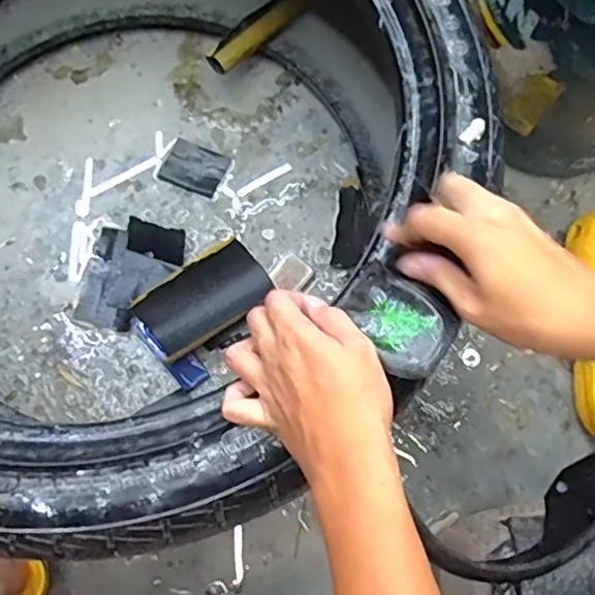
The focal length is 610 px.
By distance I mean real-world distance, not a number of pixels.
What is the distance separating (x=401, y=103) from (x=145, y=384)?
393 millimetres

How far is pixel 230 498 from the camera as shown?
16.07 inches

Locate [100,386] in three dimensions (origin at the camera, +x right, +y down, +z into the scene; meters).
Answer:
(-0.215, 0.097, 0.662)

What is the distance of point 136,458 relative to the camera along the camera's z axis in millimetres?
400

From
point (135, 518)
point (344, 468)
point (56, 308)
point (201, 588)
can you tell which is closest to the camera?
point (344, 468)

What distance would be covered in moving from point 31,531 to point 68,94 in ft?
1.853

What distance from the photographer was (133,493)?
1.300 ft

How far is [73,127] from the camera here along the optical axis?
75.3cm

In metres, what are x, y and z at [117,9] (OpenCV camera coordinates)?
(-0.224, -0.357, 0.753)

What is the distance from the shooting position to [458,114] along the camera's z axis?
0.481m

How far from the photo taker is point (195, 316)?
0.667m

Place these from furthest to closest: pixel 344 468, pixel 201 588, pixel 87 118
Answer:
pixel 87 118 > pixel 201 588 > pixel 344 468

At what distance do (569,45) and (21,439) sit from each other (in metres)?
0.542

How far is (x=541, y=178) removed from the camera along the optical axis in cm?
73.8

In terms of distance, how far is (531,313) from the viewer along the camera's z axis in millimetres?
327

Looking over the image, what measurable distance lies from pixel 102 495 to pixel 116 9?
0.611 meters

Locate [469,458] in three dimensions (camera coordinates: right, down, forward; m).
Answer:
(0.184, 0.172, 0.649)

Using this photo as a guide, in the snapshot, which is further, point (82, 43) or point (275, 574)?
point (82, 43)

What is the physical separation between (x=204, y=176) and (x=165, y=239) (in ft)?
0.329

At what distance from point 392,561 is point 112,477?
19.8 cm

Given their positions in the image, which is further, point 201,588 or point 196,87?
point 196,87

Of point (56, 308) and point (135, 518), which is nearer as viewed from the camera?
point (135, 518)

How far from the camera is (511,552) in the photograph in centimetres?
44.9
